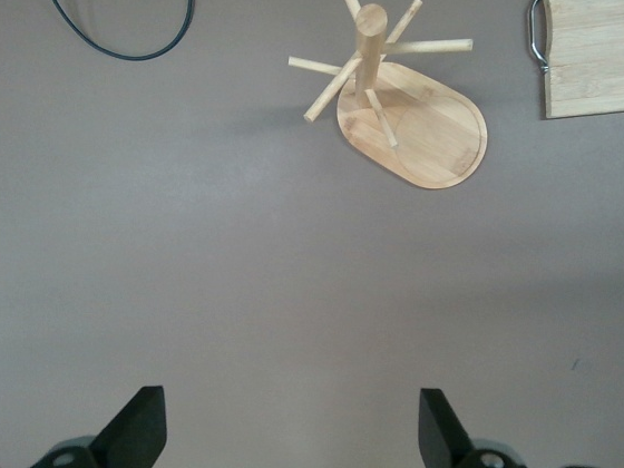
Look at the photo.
What's the spatial distance between the surface at (206, 273) and the surface at (171, 342)? About 12.7 cm, straight-line.
What's the spatial distance between the surface at (262, 48) and the surface at (530, 288)? About 52.0 cm, straight-line.
What's the spatial distance between the surface at (132, 18) and the surface at (90, 360)? About 53.2 cm, straight-line.
